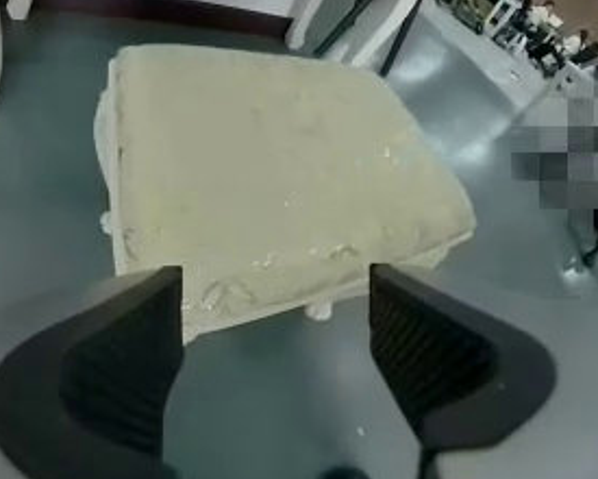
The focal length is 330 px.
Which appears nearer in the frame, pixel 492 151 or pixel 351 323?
pixel 351 323

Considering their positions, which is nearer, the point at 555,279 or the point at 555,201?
the point at 555,279

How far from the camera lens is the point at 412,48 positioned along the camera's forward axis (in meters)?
1.703

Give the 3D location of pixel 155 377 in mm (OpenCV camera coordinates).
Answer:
(-36, 38, 86)

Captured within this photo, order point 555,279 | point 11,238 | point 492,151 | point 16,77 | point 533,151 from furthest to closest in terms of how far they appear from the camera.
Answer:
1. point 533,151
2. point 492,151
3. point 555,279
4. point 16,77
5. point 11,238

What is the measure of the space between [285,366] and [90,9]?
1064mm

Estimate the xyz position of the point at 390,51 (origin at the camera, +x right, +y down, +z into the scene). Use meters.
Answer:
(0.399, -0.747, 1.176)

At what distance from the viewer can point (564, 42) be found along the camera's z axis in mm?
4349

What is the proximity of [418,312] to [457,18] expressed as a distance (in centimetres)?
571.8

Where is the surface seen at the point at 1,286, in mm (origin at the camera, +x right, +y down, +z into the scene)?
(-464, 113, 431)

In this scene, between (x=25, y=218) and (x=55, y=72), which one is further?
(x=55, y=72)

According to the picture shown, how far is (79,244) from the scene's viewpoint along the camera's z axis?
0.520 meters

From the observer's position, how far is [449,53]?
6.561 ft

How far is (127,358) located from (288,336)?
0.580 m

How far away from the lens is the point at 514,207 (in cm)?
128.3

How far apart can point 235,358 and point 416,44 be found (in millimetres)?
2035

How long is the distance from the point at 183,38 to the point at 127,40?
0.187 meters

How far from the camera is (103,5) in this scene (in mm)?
695

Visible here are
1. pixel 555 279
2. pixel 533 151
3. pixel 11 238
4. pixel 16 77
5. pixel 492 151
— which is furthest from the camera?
pixel 533 151

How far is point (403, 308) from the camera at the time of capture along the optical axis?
0.084m

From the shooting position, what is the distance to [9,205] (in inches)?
18.57

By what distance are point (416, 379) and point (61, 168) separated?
2.256 feet

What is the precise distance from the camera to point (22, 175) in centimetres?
49.8
